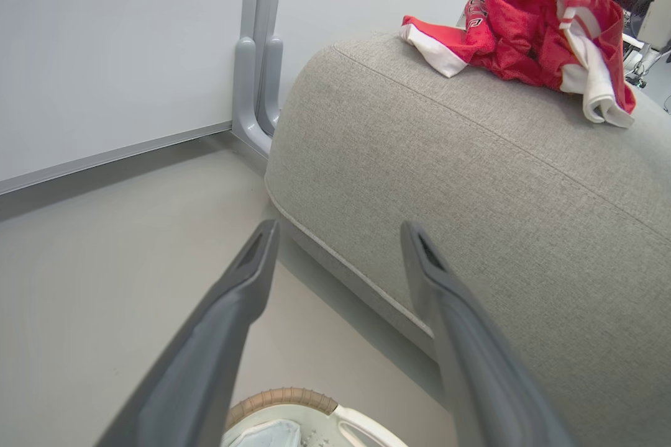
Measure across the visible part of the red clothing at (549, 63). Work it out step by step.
Real size ≈ 16.9 cm
Opposite edges: (428, 63), (623, 63)
Size in the image = 623 - 428 = 195 px
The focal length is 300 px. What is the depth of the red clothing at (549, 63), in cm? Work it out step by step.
Distance from the camera = focal length × real size / size in the image = 300 × 16.9 / 195 = 26.0 cm
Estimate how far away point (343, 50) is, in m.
0.324
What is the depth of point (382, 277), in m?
0.351
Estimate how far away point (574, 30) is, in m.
0.257
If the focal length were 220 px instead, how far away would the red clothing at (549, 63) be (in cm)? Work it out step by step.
Distance from the camera = focal length × real size / size in the image = 220 × 16.9 / 195 = 19.1 cm
